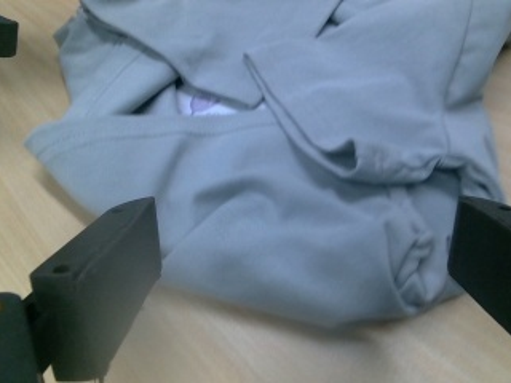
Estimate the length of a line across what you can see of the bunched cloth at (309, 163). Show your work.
True size ≈ 22.1 cm
Opposite edges: (42, 163), (497, 163)
Size in the image = 497 - 42 = 455 px
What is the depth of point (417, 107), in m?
0.202
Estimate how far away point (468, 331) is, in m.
0.139
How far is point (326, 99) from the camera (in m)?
0.216
